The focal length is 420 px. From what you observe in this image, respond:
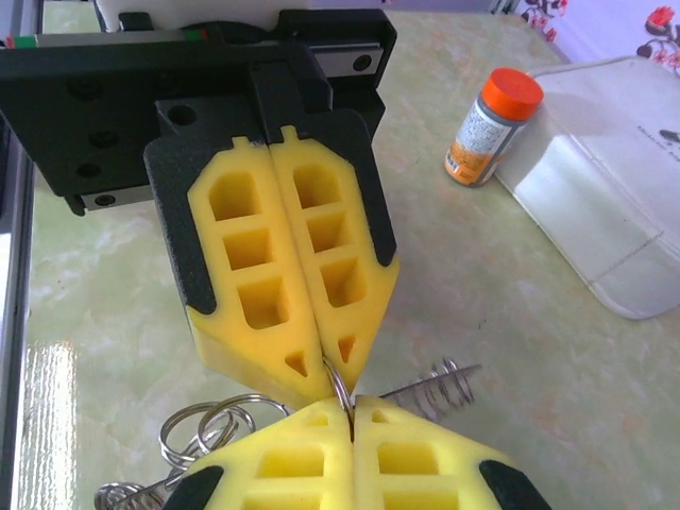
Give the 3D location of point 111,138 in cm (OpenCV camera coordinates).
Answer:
(-5.8, -2.9, 10.2)

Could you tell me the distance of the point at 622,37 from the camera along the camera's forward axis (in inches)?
23.17

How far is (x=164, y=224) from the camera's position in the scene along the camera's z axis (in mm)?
85

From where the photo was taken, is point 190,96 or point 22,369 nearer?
point 190,96

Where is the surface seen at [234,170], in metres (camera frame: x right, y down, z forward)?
(-0.024, -0.019, 0.091)

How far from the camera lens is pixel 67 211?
33.2 centimetres

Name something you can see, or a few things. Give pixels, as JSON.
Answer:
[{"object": "coiled wire spring", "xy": [441, 388]}]

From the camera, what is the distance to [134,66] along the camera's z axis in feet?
0.297

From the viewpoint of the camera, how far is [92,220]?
0.332 meters

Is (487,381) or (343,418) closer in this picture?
(343,418)

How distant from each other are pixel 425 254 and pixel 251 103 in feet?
0.977

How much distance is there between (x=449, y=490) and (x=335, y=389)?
0.127 feet

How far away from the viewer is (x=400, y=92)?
510 millimetres

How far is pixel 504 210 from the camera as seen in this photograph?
432 mm

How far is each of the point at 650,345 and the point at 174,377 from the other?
1.331ft

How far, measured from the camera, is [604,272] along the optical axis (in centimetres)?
37.4

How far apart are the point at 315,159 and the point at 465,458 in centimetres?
7.1
